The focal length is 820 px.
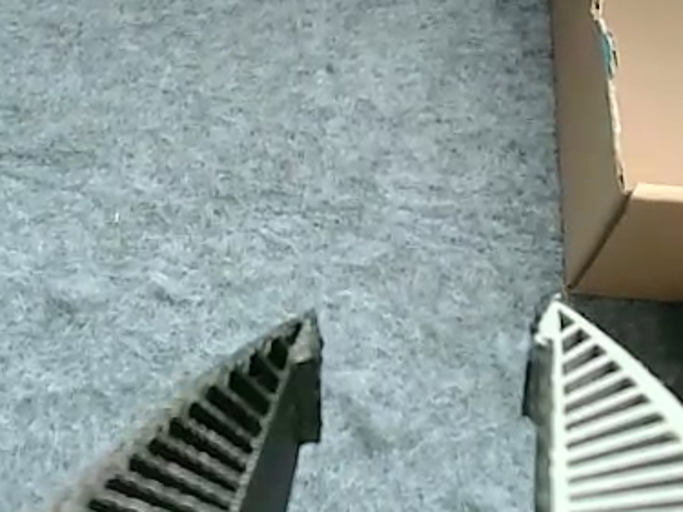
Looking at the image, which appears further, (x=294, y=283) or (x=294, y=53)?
(x=294, y=53)

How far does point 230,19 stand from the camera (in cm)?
26.1

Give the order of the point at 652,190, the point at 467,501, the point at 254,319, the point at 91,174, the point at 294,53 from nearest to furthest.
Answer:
1. the point at 652,190
2. the point at 467,501
3. the point at 254,319
4. the point at 91,174
5. the point at 294,53

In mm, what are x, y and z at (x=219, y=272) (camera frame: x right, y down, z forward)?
(-32, 4, 220)

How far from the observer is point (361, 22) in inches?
10.26

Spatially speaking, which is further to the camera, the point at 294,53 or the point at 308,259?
the point at 294,53

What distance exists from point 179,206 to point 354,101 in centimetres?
6.1

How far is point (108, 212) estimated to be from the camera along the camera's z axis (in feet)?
0.75

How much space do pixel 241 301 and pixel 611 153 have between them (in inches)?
3.91

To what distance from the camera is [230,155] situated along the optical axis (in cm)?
23.7

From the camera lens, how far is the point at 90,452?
0.653ft

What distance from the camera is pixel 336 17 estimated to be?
10.30 inches

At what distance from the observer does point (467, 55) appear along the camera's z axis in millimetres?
255

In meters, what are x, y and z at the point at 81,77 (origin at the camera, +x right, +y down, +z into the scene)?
(-0.079, -0.054, 0.251)

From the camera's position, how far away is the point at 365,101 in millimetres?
246

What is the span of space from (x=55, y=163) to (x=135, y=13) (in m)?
0.06

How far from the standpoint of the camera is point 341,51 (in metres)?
0.26

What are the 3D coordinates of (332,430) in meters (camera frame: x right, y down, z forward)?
(-0.002, 0.042, 0.201)

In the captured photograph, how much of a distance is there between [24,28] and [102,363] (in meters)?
0.12

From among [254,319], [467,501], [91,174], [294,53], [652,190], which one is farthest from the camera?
[294,53]

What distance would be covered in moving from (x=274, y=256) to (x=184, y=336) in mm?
31

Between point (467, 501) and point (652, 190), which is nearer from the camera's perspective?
point (652, 190)

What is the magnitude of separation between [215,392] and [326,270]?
4.31 inches
